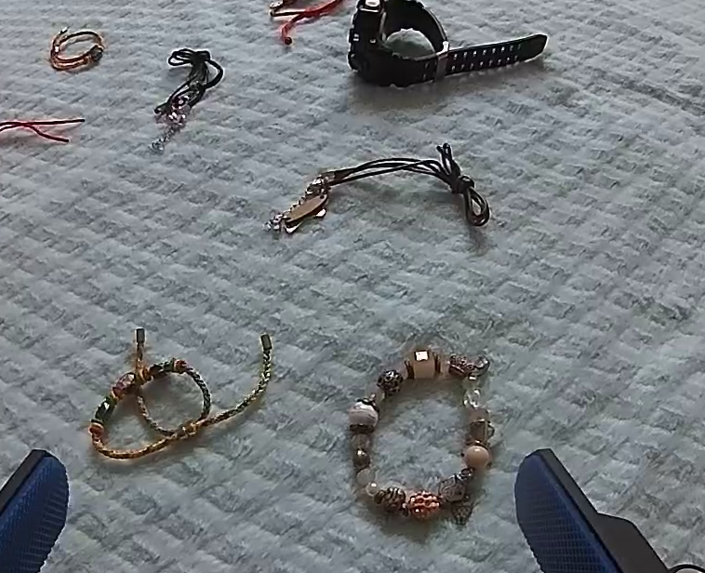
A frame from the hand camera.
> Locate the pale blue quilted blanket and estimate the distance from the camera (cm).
(x=615, y=201), 29.4 centimetres
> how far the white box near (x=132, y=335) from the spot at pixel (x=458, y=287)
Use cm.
I'd need a view that shows the white box, and this one doesn't.
